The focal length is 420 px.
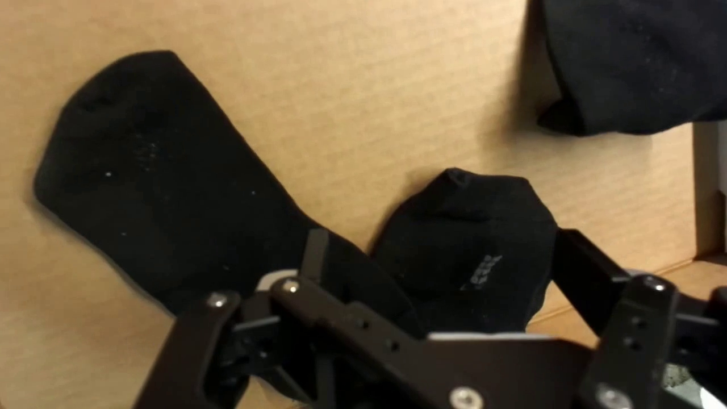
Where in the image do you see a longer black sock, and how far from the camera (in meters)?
(181, 193), 0.177 meters

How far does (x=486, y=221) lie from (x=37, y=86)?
19.6 cm

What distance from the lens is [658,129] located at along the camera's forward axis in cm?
18.5

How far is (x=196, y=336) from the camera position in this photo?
94mm

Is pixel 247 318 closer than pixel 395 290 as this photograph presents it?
Yes

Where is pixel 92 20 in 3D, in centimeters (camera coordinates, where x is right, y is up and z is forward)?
(-10.5, 7.1, 16.0)

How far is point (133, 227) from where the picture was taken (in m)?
0.18

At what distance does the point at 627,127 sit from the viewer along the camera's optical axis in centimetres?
18.2

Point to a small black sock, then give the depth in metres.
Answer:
(476, 227), 0.196 metres

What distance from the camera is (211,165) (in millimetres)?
177

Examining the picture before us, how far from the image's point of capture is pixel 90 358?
200mm

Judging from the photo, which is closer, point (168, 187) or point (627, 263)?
point (168, 187)

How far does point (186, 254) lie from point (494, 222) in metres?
0.14

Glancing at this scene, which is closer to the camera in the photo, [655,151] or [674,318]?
[674,318]

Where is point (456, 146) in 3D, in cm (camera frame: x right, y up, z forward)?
(4.3, 2.8, 20.1)

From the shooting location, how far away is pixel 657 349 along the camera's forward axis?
8.3cm

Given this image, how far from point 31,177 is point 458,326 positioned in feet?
0.66

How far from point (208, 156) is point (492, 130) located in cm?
13.1

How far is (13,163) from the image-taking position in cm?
17.1
